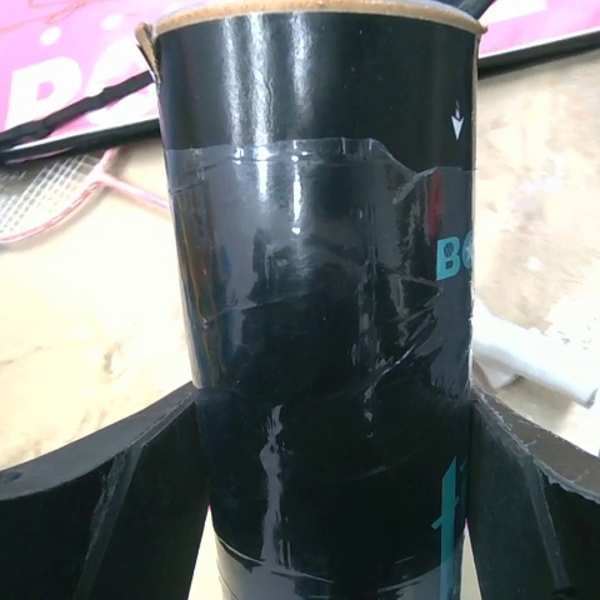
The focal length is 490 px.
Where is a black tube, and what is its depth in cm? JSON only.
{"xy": [318, 131], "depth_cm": 7.5}
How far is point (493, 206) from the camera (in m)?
0.355
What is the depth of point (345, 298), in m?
0.083
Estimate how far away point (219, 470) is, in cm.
10.2
